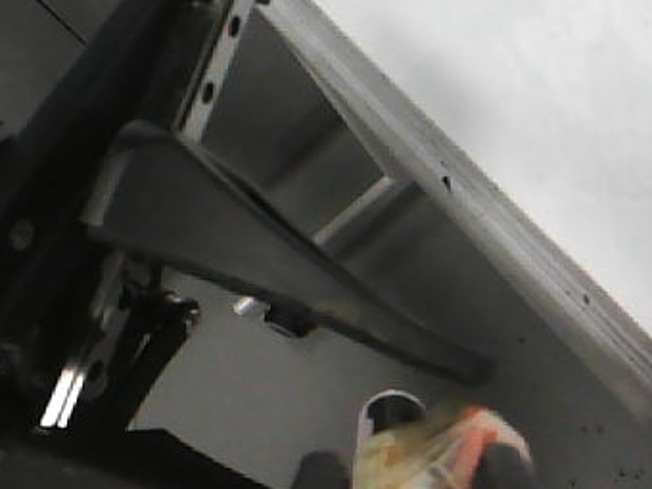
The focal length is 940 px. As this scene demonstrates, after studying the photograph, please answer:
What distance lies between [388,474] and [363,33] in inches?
9.09

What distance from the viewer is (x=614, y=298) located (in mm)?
243

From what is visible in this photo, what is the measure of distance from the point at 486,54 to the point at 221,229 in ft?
0.44

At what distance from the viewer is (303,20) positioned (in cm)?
35.1

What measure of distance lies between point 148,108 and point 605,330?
13.4cm

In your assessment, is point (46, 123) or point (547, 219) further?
point (547, 219)

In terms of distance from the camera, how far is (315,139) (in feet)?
4.77

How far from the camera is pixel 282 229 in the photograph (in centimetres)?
16.0

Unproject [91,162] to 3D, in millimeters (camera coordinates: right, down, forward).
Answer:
(-42, -15, 175)

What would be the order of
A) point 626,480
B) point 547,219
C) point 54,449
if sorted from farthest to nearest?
1. point 626,480
2. point 547,219
3. point 54,449

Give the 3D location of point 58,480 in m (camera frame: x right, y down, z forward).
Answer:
(-0.043, 0.038, 0.154)

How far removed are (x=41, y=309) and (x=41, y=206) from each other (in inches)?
0.73

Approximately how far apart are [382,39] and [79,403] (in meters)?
0.17

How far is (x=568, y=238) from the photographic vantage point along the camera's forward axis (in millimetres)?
254

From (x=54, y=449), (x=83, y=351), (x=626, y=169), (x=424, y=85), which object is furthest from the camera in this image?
(x=424, y=85)

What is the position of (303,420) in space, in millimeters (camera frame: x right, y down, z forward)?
(-32, 258, 1375)

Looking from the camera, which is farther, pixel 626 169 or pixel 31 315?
pixel 626 169

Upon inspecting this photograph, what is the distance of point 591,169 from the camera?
0.790 ft

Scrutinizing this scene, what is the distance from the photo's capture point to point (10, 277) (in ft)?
0.56

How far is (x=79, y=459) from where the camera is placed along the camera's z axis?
15.5 cm

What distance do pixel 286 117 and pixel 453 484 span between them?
4.333 ft

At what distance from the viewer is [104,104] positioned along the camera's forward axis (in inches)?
6.92

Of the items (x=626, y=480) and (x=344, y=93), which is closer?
(x=344, y=93)
